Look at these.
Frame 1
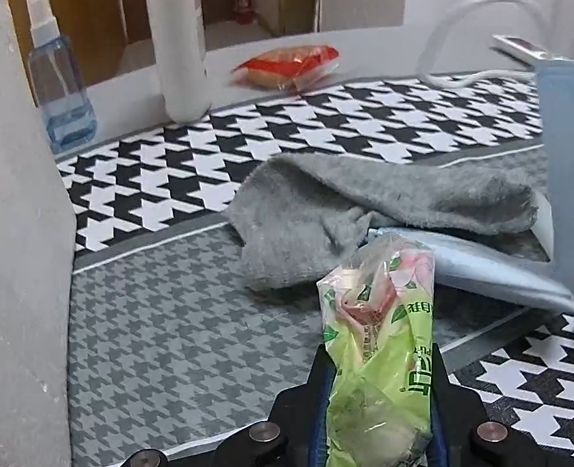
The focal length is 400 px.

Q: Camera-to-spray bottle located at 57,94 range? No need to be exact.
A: About 26 cm.
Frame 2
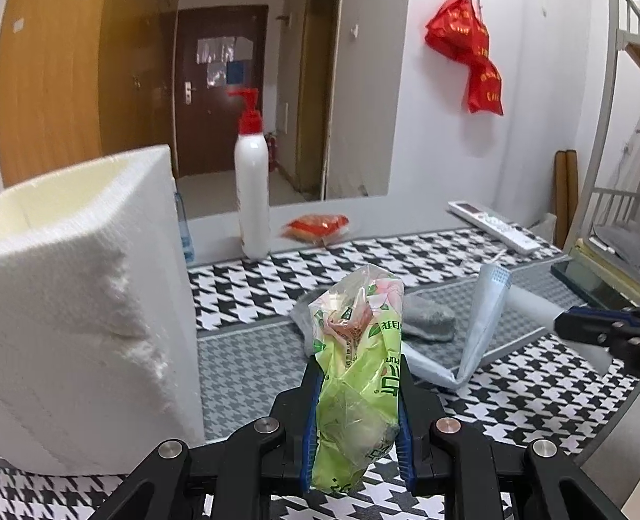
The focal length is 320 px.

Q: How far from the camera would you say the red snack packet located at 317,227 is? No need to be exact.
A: Depth: 43 cm.
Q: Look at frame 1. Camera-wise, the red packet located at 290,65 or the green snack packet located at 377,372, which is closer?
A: The green snack packet is in front.
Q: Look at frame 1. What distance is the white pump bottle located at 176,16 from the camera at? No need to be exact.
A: About 23 cm from the camera.
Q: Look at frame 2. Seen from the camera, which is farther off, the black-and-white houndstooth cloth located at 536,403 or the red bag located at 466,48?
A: It would be the red bag.
